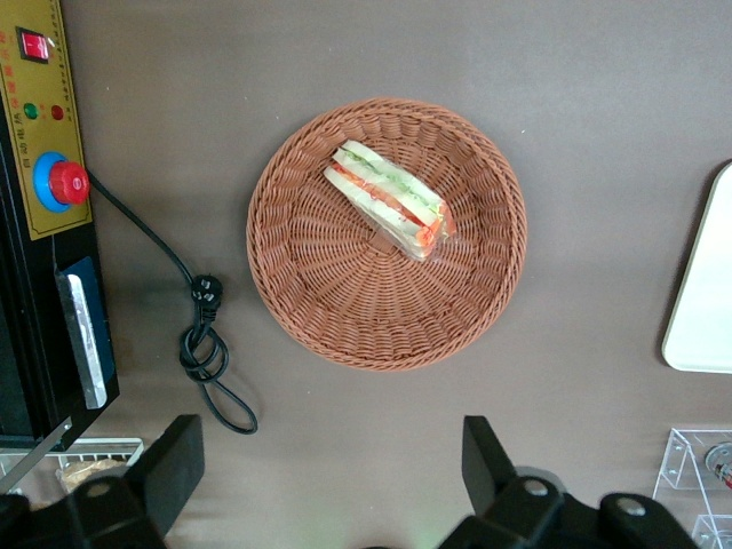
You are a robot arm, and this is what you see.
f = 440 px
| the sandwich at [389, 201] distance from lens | 402 millimetres |
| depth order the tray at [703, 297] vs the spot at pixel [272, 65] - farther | the tray at [703, 297] |
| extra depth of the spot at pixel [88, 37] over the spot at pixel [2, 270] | 68 millimetres |
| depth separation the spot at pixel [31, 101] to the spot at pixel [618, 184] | 99 millimetres |
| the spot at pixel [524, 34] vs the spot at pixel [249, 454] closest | the spot at pixel [524, 34] |
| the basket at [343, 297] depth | 527 millimetres |
